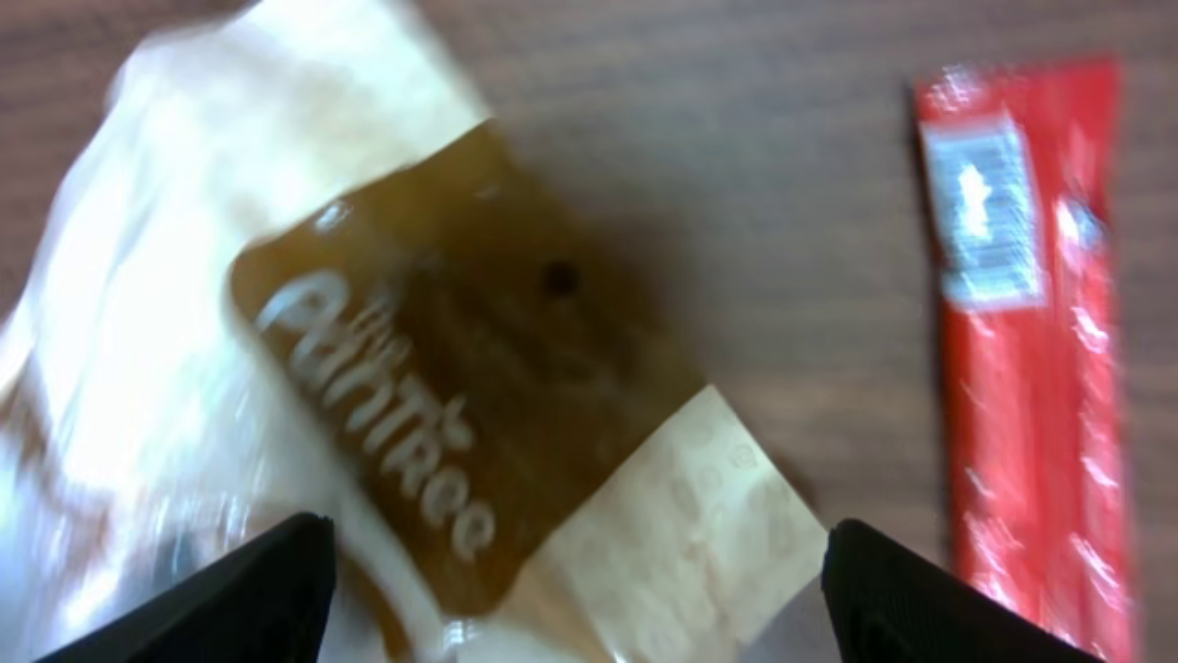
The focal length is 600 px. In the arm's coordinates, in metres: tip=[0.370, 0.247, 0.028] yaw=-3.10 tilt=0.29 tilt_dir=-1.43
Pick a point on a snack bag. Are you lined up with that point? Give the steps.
Snack bag: at (308, 288)
Going straight down, the gripper lands at: (588, 471)
Gap right in the image ≈ -0.055 m
Gap up in the image ≈ 0.039 m
Image right, in the arm's axes = (cos(yaw), sin(yaw)) = (cos(-3.10), sin(-3.10)) = (-0.999, -0.042)
Image up, in the arm's axes = (-sin(yaw), cos(yaw)) = (0.042, -0.999)
Move = gap right * image right + gap up * image up = -0.055 * (-0.999, -0.042) + 0.039 * (0.042, -0.999) = (0.057, -0.037) m
Goal = tip + move = (0.370, 0.247) + (0.057, -0.037) = (0.427, 0.210) m
Length of the move = sqrt(0.057^2 + (-0.037)^2) = 0.068 m
Lined up (within 0.02 m)? 0.068 >= 0.02, so no
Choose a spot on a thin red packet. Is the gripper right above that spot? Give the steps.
Thin red packet: at (1016, 122)
Going straight down, the gripper lands at: (588, 471)
Gap right in the image ≈ 0.081 m
Gap up in the image ≈ 0.072 m
Image right, in the arm's axes = (cos(yaw), sin(yaw)) = (cos(-3.10), sin(-3.10)) = (-0.999, -0.042)
Image up, in the arm's axes = (-sin(yaw), cos(yaw)) = (0.042, -0.999)
Move = gap right * image right + gap up * image up = 0.081 * (-0.999, -0.042) + 0.072 * (0.042, -0.999) = (-0.078, -0.075) m
Goal = tip + move = (0.370, 0.247) + (-0.078, -0.075) = (0.292, 0.172) m
Length of the move = sqrt((-0.078)^2 + (-0.075)^2) = 0.108 m
Lined up (within 0.02 m)? 0.108 >= 0.02, so no
